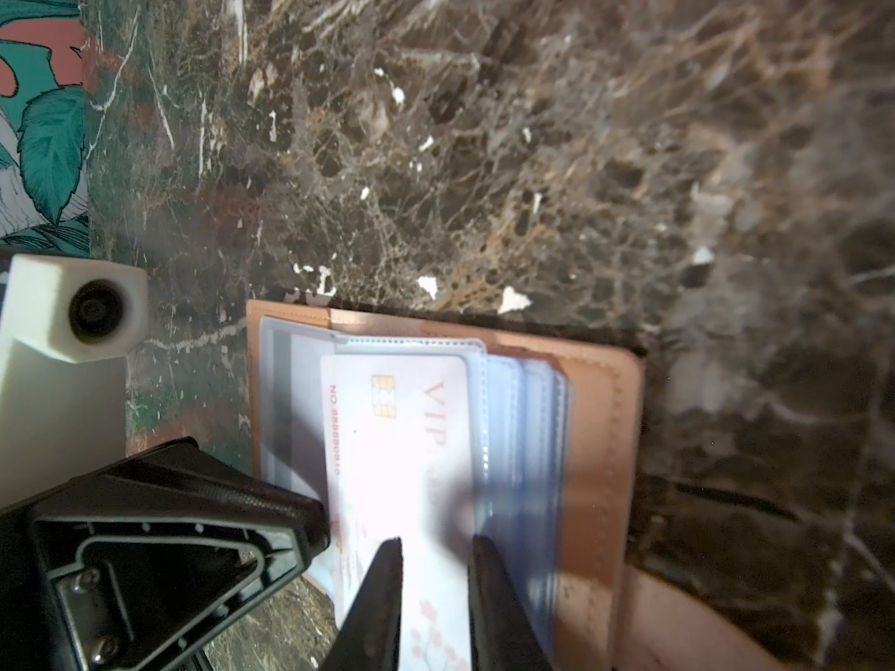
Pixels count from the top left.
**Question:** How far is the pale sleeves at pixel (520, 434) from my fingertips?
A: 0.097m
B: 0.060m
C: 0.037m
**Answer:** C: 0.037m

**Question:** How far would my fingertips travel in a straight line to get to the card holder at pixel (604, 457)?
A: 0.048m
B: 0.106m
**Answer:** A: 0.048m

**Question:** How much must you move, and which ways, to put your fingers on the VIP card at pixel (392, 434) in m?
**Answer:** 0.010m to the left, 0.016m up, 0.024m forward

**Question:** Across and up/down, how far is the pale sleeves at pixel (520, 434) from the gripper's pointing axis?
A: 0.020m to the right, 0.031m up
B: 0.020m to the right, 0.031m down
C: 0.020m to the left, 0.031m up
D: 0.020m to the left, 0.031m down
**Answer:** A: 0.020m to the right, 0.031m up

